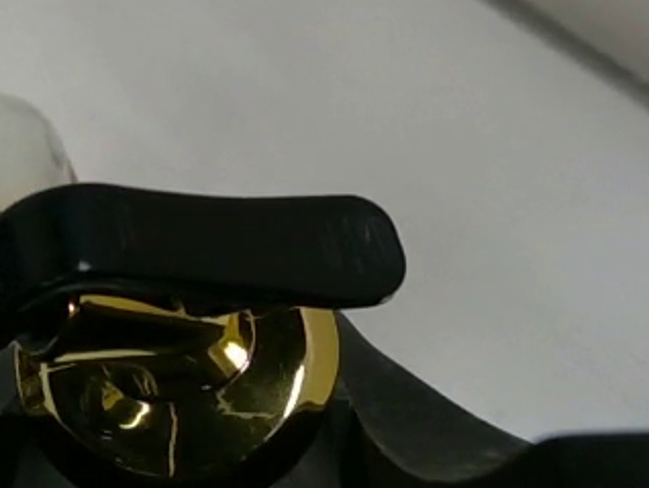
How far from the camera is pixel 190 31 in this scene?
0.512 meters

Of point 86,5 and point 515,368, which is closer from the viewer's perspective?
point 515,368

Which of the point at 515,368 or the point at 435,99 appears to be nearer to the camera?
the point at 515,368

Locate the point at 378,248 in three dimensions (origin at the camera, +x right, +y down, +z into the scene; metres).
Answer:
(0.006, 0.000, 0.087)

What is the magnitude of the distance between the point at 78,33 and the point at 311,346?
18.03 inches

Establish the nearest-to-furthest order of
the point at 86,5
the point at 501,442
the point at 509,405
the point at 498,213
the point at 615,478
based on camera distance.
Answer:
the point at 615,478, the point at 501,442, the point at 509,405, the point at 498,213, the point at 86,5

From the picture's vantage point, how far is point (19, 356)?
91mm

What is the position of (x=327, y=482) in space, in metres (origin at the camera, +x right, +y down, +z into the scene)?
(0.000, 0.026, 0.090)

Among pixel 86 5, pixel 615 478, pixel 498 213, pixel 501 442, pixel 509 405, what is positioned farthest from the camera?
pixel 86 5

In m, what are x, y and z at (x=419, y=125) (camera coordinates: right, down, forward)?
(0.056, -0.072, 0.494)

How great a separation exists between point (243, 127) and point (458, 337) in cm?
17.4

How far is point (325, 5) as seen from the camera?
1.731 ft

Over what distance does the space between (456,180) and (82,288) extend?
1.370 feet

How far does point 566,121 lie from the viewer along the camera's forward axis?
0.501 meters

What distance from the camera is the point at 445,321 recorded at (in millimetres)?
443

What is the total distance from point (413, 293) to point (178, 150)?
0.160 meters

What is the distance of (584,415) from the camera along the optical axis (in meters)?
0.428

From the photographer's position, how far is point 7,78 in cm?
48.9

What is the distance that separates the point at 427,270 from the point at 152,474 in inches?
14.74

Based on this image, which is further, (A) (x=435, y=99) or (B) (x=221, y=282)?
(A) (x=435, y=99)

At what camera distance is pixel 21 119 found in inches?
10.77

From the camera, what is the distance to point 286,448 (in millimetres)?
92

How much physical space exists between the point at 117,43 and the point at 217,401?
1.496ft
